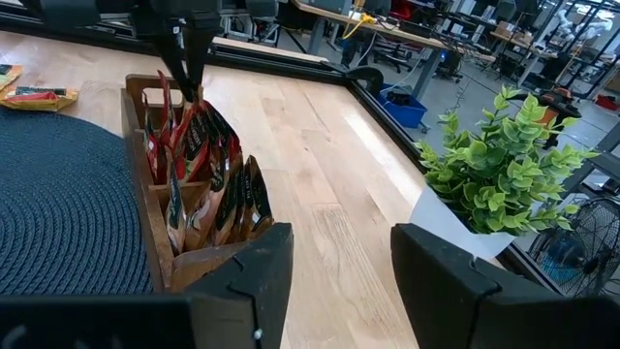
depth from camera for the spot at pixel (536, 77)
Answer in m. Roughly 4.427 metres.
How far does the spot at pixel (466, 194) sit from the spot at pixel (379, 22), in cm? Roughly 234.8 centimetres.
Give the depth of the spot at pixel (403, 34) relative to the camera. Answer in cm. Roughly 233.9 centimetres.
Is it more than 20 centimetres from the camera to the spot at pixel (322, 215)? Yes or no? Yes.
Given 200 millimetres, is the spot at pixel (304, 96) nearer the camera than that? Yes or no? No.
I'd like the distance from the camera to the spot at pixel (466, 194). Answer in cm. Roughly 24.5 centimetres.
